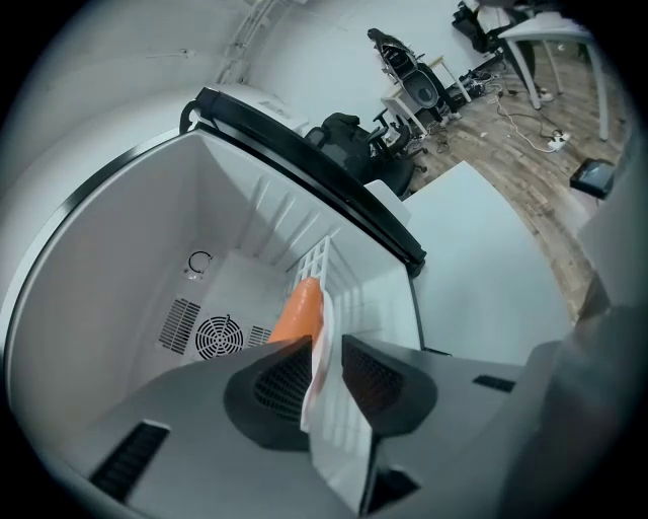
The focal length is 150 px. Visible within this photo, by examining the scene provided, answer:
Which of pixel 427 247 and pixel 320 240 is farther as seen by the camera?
pixel 427 247

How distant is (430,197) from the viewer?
1.135ft

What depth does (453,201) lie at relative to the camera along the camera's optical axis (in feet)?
0.941

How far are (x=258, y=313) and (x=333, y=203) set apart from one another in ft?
0.794

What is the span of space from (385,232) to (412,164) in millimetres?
1041

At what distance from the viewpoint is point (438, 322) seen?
22.9cm

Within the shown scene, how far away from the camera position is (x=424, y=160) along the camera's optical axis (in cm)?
147.5

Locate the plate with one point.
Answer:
[322,362]

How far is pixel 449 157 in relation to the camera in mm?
1176

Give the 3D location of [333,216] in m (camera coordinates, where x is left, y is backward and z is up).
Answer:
(-0.010, -0.219, 0.062)

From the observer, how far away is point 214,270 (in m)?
0.256

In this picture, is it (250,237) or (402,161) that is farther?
(402,161)

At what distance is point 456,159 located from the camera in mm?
1092

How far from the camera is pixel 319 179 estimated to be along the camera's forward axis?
0.191 metres

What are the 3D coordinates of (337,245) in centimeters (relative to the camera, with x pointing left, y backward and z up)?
(-1.9, -26.2, 2.2)

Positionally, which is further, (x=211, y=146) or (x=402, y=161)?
(x=402, y=161)

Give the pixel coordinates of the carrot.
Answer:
(297,312)

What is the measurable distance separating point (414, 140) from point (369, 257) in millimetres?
2535

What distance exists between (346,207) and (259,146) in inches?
5.71
